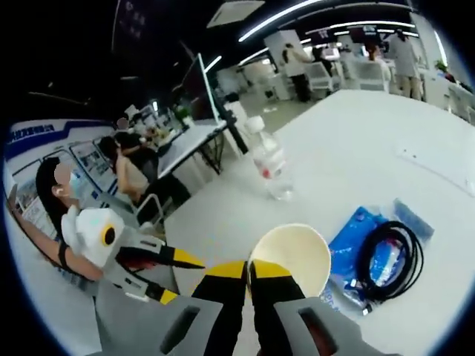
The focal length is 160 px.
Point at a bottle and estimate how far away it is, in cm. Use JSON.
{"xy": [266, 150], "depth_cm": 25.8}
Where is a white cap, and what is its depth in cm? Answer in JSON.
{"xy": [254, 125], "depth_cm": 24.1}
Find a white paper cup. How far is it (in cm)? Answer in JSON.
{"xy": [294, 246], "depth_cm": 11.6}
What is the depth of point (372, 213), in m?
0.186
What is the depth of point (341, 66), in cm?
202.5
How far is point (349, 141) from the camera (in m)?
0.364
